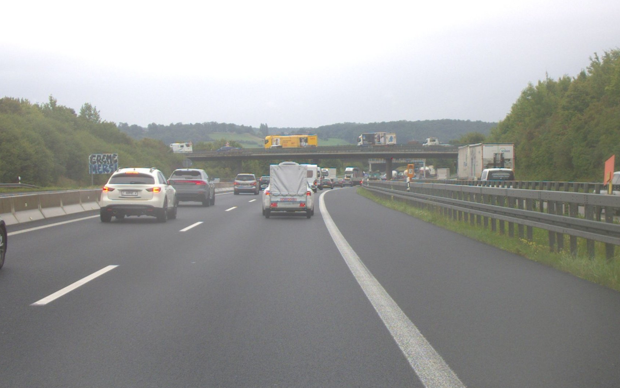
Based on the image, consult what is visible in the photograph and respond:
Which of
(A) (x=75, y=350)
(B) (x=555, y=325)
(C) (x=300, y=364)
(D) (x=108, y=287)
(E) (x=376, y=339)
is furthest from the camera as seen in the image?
(D) (x=108, y=287)

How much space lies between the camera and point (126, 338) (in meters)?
11.4

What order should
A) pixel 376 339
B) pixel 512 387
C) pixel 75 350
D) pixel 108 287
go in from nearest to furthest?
pixel 512 387
pixel 75 350
pixel 376 339
pixel 108 287

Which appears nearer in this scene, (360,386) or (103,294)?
(360,386)

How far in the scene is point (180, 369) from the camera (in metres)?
9.67

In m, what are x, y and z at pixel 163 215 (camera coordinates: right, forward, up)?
(-4.40, 37.39, -0.64)

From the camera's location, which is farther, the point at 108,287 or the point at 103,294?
the point at 108,287

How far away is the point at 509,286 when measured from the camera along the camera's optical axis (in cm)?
1685

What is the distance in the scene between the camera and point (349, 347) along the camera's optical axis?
428 inches

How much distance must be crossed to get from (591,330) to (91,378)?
17.4 ft

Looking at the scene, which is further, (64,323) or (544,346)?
(64,323)

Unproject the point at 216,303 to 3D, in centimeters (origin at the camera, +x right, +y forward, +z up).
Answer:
(-108, 1436, -125)

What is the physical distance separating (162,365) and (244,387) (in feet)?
4.04

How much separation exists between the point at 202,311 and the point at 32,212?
2289 centimetres

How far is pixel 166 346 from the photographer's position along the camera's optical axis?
10.9 metres

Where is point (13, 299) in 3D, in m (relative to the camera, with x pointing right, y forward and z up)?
(-3.55, 14.87, -1.25)

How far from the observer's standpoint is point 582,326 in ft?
41.0

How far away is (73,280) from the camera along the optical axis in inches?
692

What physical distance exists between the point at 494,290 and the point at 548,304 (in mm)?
1617

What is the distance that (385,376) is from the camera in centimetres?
938

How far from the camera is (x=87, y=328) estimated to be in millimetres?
12097

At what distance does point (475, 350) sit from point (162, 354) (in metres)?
2.68

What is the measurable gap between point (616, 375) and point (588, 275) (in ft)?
31.0
